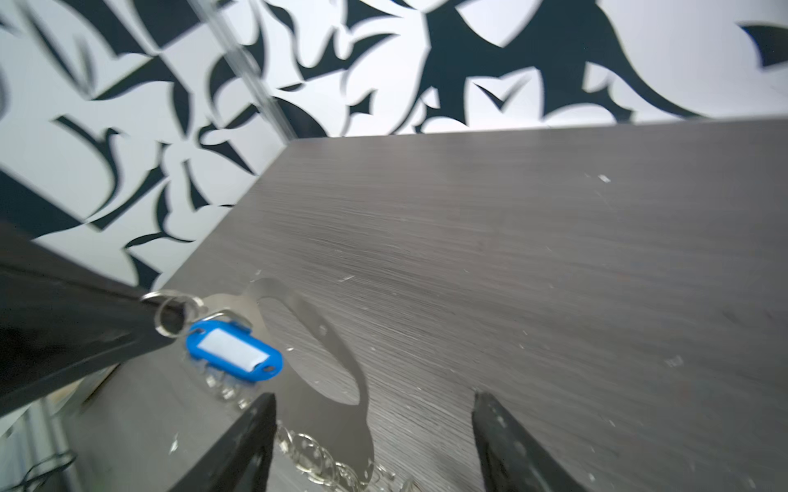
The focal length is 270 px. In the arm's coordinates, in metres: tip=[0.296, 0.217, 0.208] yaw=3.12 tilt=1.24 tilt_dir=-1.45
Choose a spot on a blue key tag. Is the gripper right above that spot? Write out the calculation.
Blue key tag: at (223, 344)
Spot straight below the gripper: (464, 471)
Gap right in the picture ≈ -0.069 m
Gap up in the picture ≈ 0.029 m
Picture right, in the arm's axes = (cos(yaw), sin(yaw)) = (cos(3.12), sin(3.12)) = (-1.000, 0.022)
Picture up, in the arm's axes = (-sin(yaw), cos(yaw)) = (-0.022, -1.000)
Move = gap right × picture right + gap up × picture up = -0.069 × (-1.000, 0.022) + 0.029 × (-0.022, -1.000) = (0.068, -0.031) m
Target = tip + move = (0.296, 0.217) + (0.068, -0.031) = (0.364, 0.186) m
Distance to move = √(0.068² + (-0.031)²) = 0.075 m
Lined up (within 0.02 m)? 0.075 ≥ 0.02, so no
